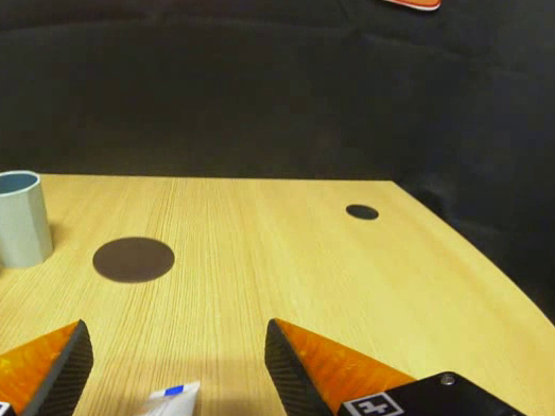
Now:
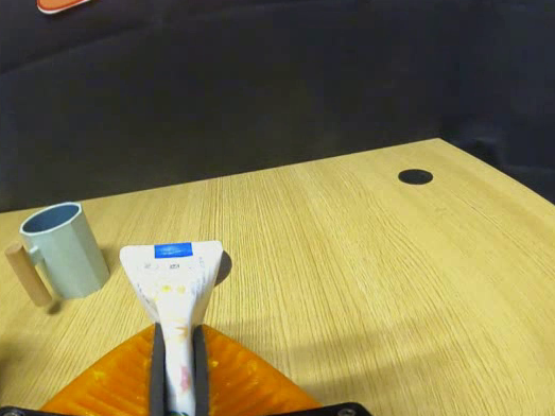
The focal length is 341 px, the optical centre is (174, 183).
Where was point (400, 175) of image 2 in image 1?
[348, 208]
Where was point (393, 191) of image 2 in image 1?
[338, 221]
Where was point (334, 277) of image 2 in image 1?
[268, 288]
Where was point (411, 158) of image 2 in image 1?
[361, 194]
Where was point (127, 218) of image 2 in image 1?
[78, 200]
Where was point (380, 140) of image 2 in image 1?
[335, 172]
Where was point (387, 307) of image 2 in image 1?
[314, 323]
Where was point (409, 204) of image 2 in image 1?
[351, 236]
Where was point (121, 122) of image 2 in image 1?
[92, 106]
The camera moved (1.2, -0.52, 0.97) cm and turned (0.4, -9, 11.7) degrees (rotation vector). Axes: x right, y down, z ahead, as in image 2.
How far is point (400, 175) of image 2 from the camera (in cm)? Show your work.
Match in image 1: (348, 208)
Lens distortion: too large to triangulate
Depth ≈ 40.4 cm
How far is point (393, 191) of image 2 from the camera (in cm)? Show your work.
Match in image 1: (338, 221)
Lens distortion: too large to triangulate
Depth ≈ 37.7 cm
